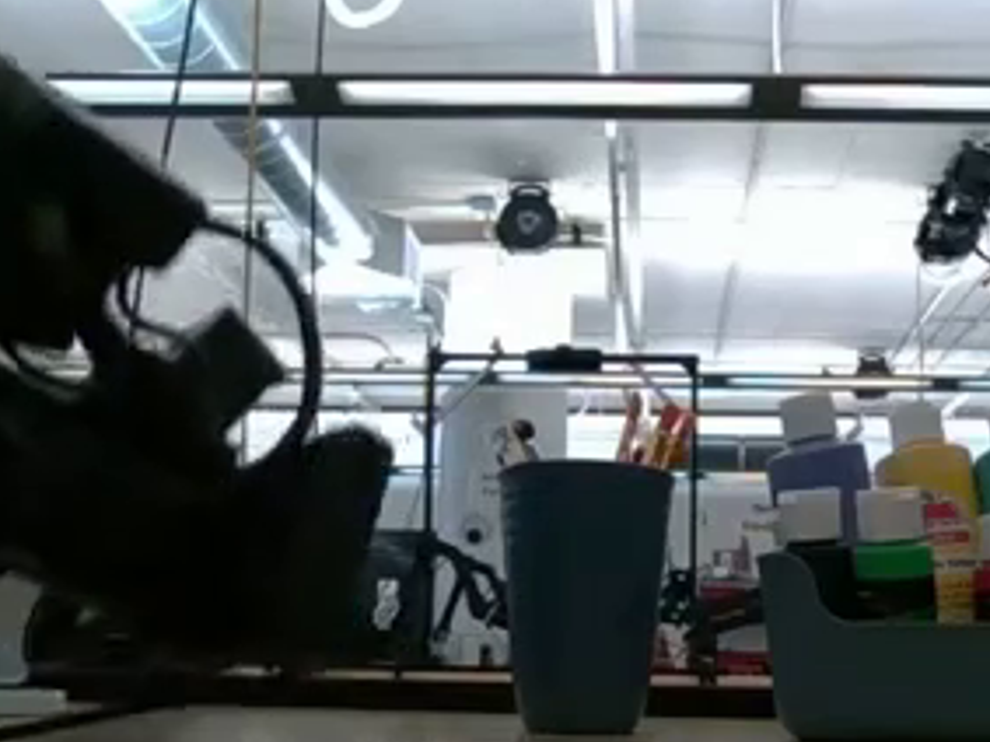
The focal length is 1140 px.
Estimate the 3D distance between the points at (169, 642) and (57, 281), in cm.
13.7
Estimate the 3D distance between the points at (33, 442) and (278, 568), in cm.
8.4
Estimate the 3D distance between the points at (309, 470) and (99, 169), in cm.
9.5
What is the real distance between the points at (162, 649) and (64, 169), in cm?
17.5
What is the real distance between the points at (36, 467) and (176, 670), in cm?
9.4
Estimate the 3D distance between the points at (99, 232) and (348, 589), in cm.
11.7
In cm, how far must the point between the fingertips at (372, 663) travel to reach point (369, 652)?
0.9
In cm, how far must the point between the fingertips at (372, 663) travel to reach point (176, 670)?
7.4
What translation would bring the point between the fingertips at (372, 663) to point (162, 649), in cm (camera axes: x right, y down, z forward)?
-6.6, -0.9, -3.6
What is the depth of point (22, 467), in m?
0.325
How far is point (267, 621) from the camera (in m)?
0.324
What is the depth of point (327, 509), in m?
0.323
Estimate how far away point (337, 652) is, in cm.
41.7
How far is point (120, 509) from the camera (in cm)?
34.4
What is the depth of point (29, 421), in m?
0.329
